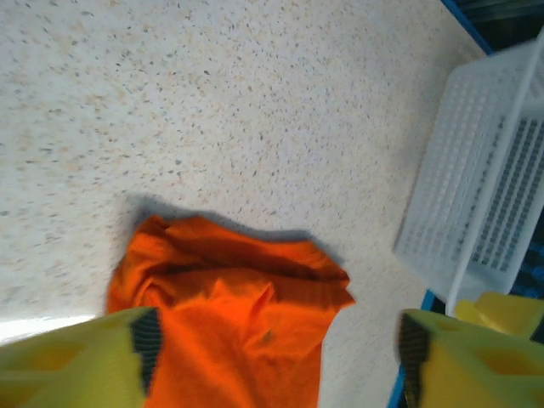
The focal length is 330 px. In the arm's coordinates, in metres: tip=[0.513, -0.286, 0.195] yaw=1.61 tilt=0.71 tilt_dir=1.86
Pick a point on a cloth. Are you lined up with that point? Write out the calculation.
Cloth: at (248, 306)
Going straight down, the gripper lands at: (112, 192)
Gap right in the picture ~ 0.090 m
Gap up in the picture ~ -0.116 m
Picture right, in the arm's axes = (cos(yaw), sin(yaw)) = (cos(1.61), sin(1.61)) = (-0.039, 0.999)
Picture up, in the arm's axes = (-sin(yaw), cos(yaw)) = (-0.999, -0.039)
Move = gap right * picture right + gap up * picture up = 0.090 * (-0.039, 0.999) + (-0.116) * (-0.999, -0.039) = (0.112, 0.094) m
New position = tip + move = (0.513, -0.286) + (0.112, 0.094) = (0.625, -0.192) m
Distance to move = sqrt(0.112**2 + 0.094**2) = 0.146 m
Lined up (within 0.02 m)? 0.146 >= 0.02, so no
